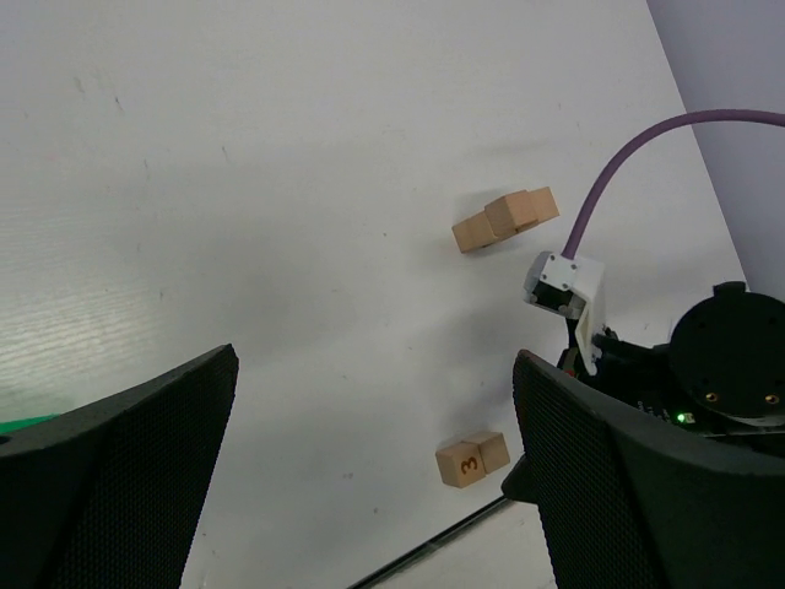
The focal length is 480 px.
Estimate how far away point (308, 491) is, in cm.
39.2
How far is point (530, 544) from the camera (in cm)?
47.1
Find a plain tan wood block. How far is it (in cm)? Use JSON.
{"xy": [459, 460], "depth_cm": 42.8}
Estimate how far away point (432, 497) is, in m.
0.440
